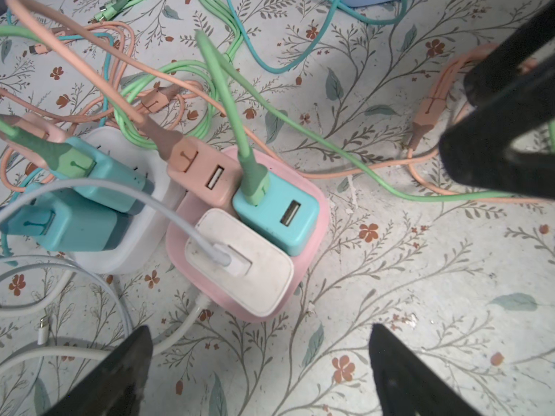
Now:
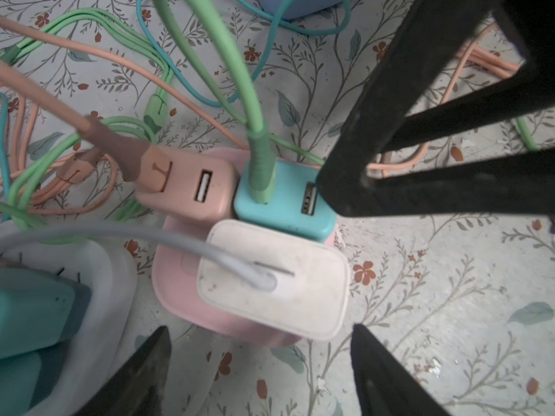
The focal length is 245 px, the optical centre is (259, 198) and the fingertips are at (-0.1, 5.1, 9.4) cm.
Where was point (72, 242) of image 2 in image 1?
[147, 149]
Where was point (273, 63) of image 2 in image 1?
[330, 44]
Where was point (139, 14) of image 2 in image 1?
out of view
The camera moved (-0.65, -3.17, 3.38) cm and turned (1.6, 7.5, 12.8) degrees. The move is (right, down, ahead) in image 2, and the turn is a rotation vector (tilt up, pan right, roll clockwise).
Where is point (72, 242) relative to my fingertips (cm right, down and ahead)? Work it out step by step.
In image 1: (147, 149)
Lens distortion: small, but non-square pixels can throw off triangulation
Estimated depth ~ 14.4 cm
Right of the camera ~ -11.0 cm
Down from the camera ~ 2.4 cm
From the fingertips = (right, down, depth) - fingertips = (-11.0, 2.4, 14.4) - (-0.1, 5.1, 9.4) = (-10.9, -2.7, 5.0) cm
If I closed now, would that point be between the fingertips? no
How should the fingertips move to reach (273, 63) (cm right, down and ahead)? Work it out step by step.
In image 1: (330, 44)
Lens distortion: small, but non-square pixels can throw off triangulation
Estimated depth ~ 20.4 cm
Right of the camera ~ 1.2 cm
Down from the camera ~ -10.5 cm
From the fingertips = (right, down, depth) - fingertips = (1.2, -10.5, 20.4) - (-0.1, 5.1, 9.4) = (1.3, -15.6, 11.0) cm
If I closed now, would that point be between the fingertips? no
